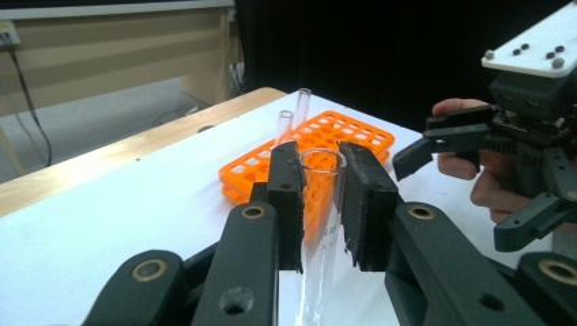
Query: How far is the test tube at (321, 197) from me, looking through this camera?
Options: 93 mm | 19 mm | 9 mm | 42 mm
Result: 93 mm
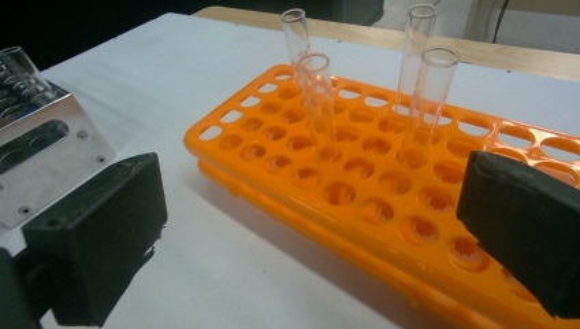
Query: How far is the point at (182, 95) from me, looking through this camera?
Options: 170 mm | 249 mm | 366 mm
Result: 366 mm
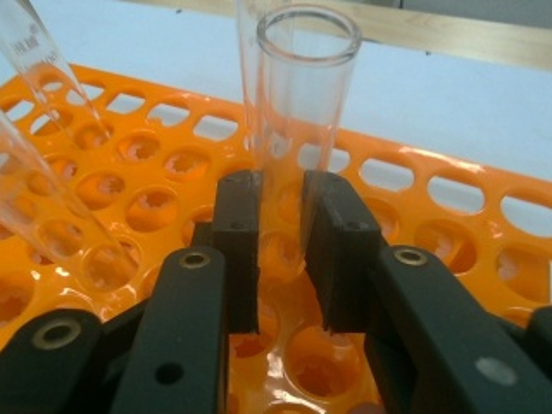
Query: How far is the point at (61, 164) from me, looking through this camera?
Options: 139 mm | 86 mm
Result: 139 mm
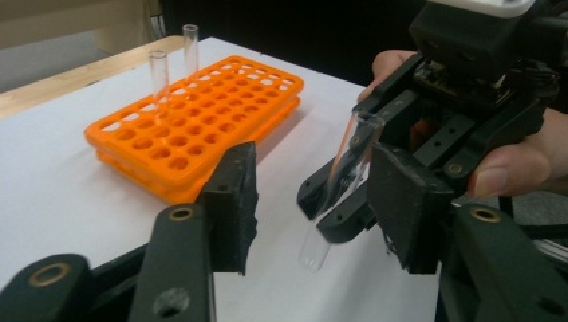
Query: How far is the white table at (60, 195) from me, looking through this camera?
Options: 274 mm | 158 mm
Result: 274 mm
